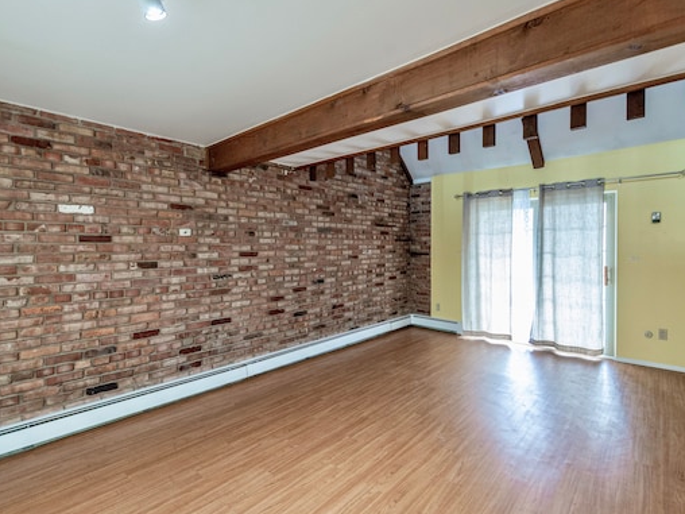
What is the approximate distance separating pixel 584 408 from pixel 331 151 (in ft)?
11.2

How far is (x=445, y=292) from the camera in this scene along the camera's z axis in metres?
5.55

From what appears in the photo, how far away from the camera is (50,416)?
2.78m

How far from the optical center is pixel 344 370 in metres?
3.99

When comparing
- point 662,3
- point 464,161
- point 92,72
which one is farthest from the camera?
point 464,161

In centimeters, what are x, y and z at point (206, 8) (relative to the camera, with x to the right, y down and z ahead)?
(-56, -105, 149)

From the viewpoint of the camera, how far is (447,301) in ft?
18.2

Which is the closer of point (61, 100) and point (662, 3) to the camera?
point (662, 3)

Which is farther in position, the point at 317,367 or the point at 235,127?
the point at 317,367

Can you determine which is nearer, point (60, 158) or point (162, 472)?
point (162, 472)

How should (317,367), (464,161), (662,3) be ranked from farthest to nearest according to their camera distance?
1. (464,161)
2. (317,367)
3. (662,3)

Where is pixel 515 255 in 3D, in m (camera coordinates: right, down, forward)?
(2.48, -0.02, 4.64)

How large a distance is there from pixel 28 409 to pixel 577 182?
5.70m

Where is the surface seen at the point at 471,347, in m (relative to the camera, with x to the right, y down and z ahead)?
(1.81, 1.25, 4.62)

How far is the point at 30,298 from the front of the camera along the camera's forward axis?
2710mm

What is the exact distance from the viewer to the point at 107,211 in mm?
3008

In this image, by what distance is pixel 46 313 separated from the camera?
2.77 metres

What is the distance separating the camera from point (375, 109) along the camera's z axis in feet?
6.91

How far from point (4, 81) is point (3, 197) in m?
0.78

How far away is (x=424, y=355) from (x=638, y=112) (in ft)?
10.9

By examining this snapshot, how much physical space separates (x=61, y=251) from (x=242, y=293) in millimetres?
1539

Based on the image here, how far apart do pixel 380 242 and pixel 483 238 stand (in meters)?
1.59

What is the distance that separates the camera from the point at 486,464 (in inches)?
85.8
